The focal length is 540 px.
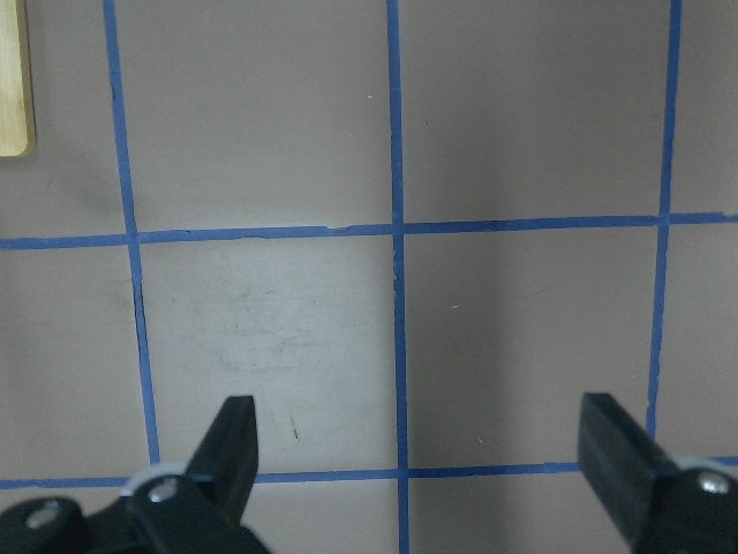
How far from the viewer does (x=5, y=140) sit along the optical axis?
1.514ft

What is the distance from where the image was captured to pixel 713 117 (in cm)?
47.1

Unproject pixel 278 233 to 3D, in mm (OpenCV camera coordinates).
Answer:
(-90, -37, 486)

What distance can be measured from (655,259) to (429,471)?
29.1 centimetres

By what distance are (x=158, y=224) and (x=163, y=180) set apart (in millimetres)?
39

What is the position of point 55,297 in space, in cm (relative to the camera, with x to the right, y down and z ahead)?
(-29.6, 2.0, 49.4)

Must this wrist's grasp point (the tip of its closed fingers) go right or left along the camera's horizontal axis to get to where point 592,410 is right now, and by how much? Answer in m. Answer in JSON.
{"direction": "right", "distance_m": 0.042}

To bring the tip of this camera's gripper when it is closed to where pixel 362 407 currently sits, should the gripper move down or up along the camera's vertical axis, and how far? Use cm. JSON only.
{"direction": "down", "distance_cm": 8.8}

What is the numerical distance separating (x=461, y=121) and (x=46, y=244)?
15.24 inches

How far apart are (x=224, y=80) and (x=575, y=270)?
1.163ft

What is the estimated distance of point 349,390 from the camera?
1.677 ft

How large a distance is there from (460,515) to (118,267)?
1.324 feet

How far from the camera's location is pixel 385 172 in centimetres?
47.7

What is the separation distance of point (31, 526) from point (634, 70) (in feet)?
1.692

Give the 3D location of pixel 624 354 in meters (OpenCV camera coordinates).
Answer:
(0.231, 0.075, 0.507)

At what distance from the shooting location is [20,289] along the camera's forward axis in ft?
1.615

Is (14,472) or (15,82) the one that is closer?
(15,82)

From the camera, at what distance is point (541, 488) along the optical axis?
1.736 feet

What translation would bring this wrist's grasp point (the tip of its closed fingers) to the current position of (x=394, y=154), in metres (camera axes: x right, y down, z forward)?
(0.003, -0.145, 0.316)

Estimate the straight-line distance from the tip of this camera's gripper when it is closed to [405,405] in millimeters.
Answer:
365

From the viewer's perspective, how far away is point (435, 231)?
486 millimetres

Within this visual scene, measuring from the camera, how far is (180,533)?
83 millimetres

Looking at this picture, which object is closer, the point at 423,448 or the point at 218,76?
the point at 218,76

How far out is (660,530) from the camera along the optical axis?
8.0 cm

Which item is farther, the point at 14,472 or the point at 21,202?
the point at 14,472
